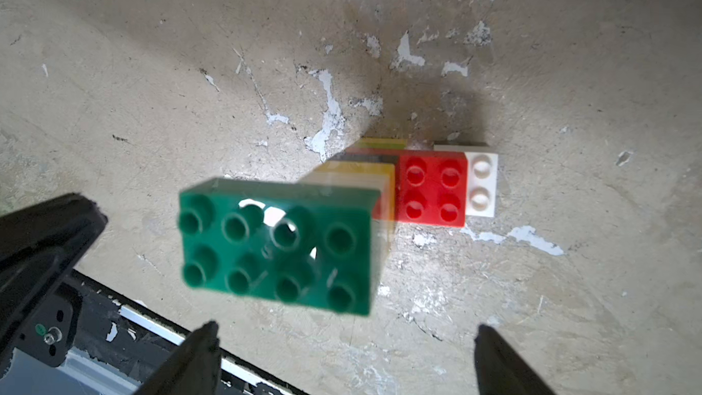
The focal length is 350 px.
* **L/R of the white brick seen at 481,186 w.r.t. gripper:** Right.
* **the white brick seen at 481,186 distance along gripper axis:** 94 mm.
